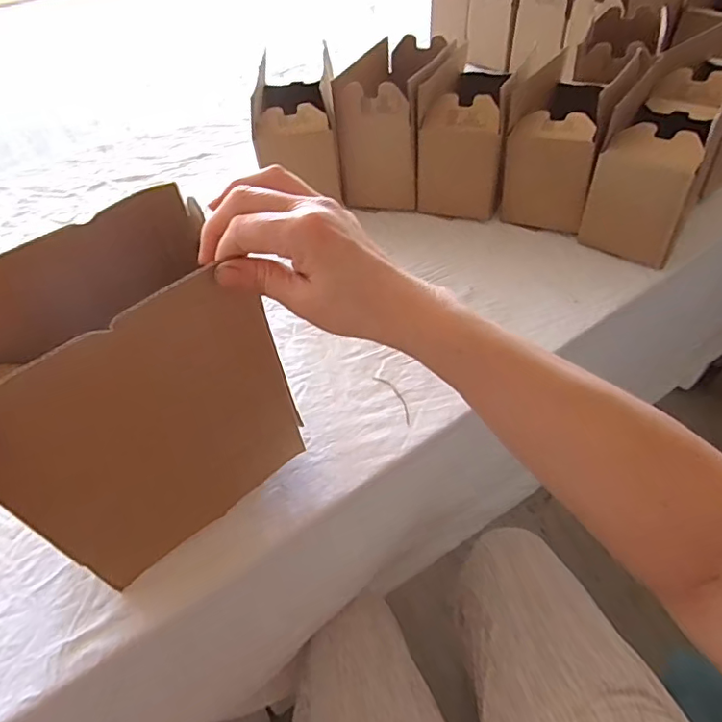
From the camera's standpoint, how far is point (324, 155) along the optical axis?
27.46 inches

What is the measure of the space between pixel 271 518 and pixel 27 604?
198 millimetres

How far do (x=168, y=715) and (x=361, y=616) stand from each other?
23.6 centimetres

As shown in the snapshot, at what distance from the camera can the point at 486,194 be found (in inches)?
29.06

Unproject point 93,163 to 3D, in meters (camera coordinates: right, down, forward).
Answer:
(-0.474, -0.352, 0.901)

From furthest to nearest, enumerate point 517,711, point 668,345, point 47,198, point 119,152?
1. point 668,345
2. point 119,152
3. point 47,198
4. point 517,711

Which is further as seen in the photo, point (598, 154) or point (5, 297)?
point (598, 154)

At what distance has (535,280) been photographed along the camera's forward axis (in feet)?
2.227

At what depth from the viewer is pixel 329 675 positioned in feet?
2.043

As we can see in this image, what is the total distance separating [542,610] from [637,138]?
0.550 metres

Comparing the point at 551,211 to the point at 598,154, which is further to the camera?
the point at 551,211

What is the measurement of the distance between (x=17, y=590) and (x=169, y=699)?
246 millimetres

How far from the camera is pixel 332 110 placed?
2.244 ft

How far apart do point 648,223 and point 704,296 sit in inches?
24.92

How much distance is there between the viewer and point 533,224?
29.90 inches

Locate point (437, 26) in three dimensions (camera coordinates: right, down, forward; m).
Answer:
(0.183, -0.800, 1.221)

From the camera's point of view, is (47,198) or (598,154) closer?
(598,154)

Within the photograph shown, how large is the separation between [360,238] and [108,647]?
351 mm

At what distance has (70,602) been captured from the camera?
1.398ft

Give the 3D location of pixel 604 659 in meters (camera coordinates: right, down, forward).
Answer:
(0.241, 0.293, 0.574)

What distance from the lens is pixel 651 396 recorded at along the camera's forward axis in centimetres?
135.7

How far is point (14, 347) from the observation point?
36.2 cm

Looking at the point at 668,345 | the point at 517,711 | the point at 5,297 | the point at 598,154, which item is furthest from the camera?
the point at 668,345
